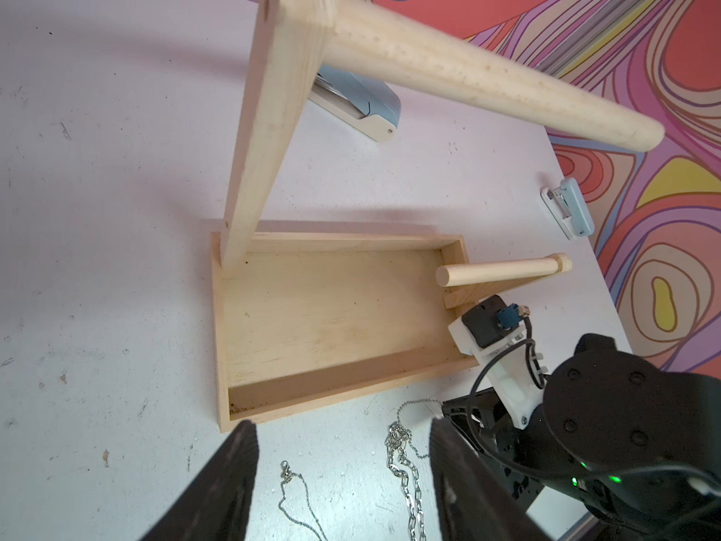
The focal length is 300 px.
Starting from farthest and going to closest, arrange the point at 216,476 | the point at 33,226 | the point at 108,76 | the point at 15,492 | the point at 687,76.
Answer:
the point at 687,76, the point at 108,76, the point at 33,226, the point at 15,492, the point at 216,476

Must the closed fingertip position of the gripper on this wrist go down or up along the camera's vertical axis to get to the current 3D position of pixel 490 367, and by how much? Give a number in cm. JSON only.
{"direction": "down", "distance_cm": 2.7}

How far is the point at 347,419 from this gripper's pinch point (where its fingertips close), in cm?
22.8

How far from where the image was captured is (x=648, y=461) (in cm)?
15.3

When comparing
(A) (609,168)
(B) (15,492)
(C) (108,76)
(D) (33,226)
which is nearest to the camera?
(B) (15,492)

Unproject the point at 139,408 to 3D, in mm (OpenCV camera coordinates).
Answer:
(-173, 101, 226)

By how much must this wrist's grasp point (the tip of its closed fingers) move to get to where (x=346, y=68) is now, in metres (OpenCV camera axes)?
(0.001, -0.108, -0.003)

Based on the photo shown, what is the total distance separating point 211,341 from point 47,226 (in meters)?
0.154

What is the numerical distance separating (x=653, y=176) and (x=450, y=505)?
0.769m

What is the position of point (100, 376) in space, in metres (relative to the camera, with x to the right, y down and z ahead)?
(-0.200, 0.076, 0.220)

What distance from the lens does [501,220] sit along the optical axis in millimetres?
518

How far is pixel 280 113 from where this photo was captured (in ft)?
0.332

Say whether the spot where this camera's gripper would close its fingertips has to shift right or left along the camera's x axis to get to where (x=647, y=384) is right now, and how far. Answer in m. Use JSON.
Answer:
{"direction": "right", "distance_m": 0.156}

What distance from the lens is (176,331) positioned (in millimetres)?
252

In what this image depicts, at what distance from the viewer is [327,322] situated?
0.320 metres

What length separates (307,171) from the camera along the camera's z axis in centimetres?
36.1

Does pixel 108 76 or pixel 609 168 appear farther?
pixel 609 168

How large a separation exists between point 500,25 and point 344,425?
0.711 meters

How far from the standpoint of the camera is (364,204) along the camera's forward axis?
1.279 ft

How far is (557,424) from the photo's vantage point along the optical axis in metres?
0.183

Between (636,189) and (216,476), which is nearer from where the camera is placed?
(216,476)

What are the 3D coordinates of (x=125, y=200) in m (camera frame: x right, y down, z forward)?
(-0.212, -0.059, 0.258)

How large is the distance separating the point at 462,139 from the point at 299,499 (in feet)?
1.735

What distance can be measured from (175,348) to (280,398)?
0.332ft

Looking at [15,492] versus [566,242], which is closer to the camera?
[15,492]

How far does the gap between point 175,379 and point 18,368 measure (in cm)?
10.0

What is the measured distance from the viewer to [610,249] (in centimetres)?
66.6
